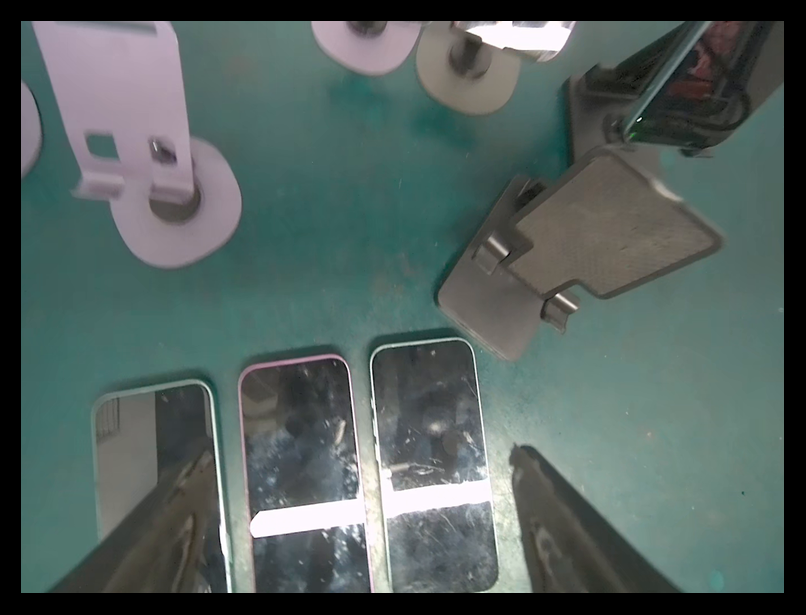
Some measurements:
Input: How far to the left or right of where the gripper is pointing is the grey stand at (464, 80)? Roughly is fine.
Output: Right by 9cm.
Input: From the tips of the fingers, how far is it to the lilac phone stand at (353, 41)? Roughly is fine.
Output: 29cm.
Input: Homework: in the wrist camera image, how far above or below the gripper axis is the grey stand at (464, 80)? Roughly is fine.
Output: Up by 7cm.
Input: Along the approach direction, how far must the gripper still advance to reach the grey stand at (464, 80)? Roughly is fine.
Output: 27cm.
